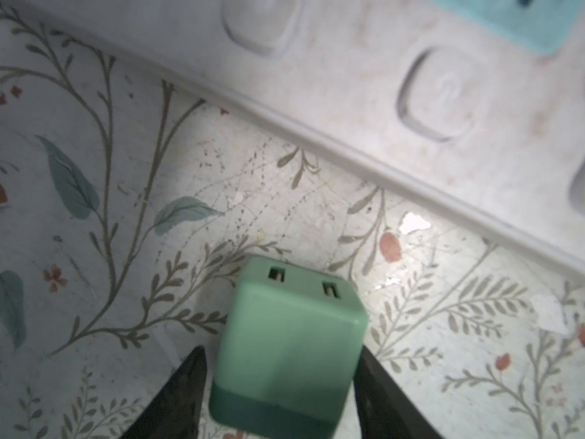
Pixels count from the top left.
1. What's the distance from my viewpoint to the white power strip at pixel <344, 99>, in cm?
5.6 cm.
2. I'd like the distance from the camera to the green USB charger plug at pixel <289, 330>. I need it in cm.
7.0 cm.
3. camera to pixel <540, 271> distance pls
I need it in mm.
92 mm.
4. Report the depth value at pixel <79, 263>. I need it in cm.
9.5 cm.
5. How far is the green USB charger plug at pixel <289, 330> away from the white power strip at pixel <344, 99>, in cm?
5.7 cm.
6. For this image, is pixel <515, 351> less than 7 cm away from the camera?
No.
